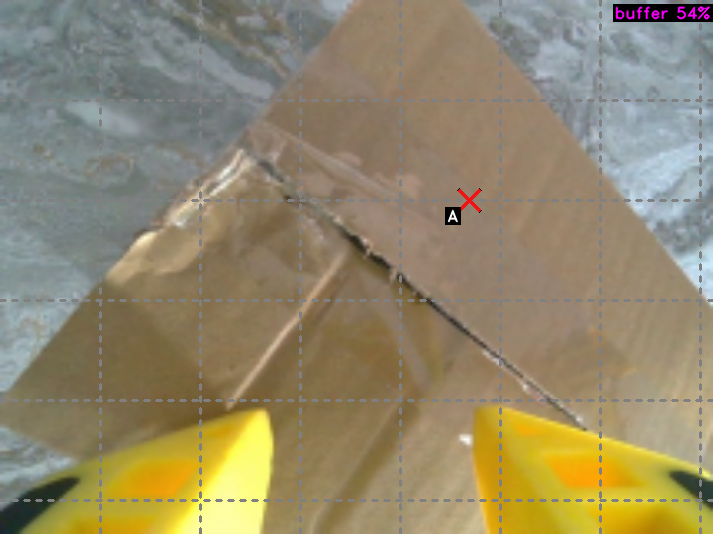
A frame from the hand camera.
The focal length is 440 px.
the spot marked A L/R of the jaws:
right
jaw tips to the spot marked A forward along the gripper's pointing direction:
2.9 cm
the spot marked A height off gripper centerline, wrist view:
up by 4.2 cm
